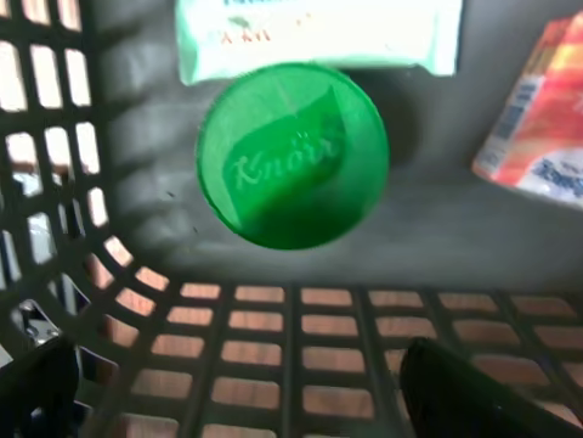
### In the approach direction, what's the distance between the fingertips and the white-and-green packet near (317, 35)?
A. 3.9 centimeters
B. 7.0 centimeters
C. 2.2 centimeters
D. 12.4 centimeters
D

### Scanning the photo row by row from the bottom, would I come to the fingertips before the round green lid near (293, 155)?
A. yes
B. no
A

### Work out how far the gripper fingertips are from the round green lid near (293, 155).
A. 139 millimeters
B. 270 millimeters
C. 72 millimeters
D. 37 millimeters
C

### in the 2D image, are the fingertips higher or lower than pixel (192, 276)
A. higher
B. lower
B

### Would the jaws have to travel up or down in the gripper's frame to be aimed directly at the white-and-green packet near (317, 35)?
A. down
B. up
B

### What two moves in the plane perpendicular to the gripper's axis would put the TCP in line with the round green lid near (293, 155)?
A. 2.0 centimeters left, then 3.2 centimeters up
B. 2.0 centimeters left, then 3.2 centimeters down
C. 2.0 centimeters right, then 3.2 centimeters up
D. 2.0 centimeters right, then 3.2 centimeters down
C

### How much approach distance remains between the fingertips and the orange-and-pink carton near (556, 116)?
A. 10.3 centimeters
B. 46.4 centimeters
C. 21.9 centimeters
A

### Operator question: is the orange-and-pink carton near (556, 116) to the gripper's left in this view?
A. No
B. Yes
A

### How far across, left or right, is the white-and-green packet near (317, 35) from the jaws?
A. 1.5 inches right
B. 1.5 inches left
A

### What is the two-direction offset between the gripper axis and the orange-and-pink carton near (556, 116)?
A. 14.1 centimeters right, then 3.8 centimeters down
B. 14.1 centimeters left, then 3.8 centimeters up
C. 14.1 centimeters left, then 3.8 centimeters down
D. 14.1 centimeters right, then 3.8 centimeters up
D

